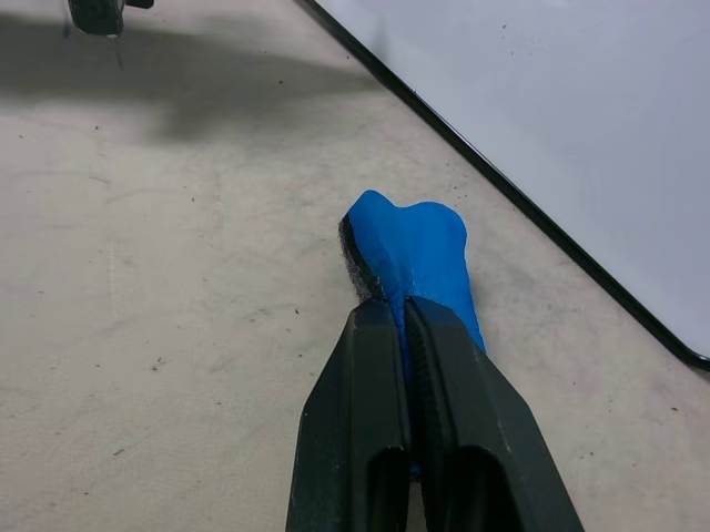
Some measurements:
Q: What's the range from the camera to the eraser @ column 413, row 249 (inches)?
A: The depth of the eraser @ column 413, row 249 is 4.4 inches.
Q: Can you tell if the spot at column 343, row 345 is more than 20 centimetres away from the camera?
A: nope
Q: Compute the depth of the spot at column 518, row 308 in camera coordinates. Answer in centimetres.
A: The spot at column 518, row 308 has a depth from the camera of 14.2 centimetres.
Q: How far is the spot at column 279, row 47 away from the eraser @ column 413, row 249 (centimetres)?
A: The segment joining the spot at column 279, row 47 and the eraser @ column 413, row 249 has a length of 16.4 centimetres.
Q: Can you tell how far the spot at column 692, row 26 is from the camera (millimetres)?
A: The depth of the spot at column 692, row 26 is 121 millimetres.
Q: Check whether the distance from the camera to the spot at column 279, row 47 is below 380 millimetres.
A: yep
